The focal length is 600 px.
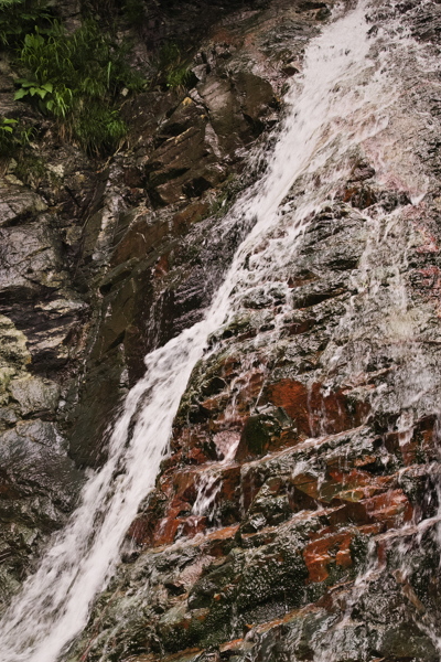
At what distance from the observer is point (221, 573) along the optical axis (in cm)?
337

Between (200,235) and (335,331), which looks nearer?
(335,331)

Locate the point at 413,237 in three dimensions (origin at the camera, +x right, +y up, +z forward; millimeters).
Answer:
(1503, 708, 4719)

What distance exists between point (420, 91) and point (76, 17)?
17.2ft

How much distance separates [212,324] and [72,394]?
1715mm

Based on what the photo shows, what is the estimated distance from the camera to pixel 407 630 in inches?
115

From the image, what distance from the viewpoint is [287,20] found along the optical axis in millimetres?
8445

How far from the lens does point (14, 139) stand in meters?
7.39

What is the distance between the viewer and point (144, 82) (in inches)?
338

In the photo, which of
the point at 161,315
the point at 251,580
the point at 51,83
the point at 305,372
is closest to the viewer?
the point at 251,580

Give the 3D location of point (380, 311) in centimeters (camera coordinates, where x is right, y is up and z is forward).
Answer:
(115, 13, 431)

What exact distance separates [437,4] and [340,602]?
7.10 meters

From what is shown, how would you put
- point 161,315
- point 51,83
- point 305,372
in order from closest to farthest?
point 305,372
point 161,315
point 51,83

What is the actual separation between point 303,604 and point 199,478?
3.54ft

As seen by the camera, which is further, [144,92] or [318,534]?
[144,92]

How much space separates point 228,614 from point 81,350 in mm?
3701

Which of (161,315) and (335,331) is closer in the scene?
(335,331)

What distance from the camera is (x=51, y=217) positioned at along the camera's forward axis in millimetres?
7177

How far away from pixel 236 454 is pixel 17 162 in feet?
16.6

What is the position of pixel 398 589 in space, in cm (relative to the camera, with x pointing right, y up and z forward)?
(95, -138, 305)

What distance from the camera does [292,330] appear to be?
446cm

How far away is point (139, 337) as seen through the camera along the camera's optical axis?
5.98m

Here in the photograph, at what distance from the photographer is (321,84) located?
23.6 ft
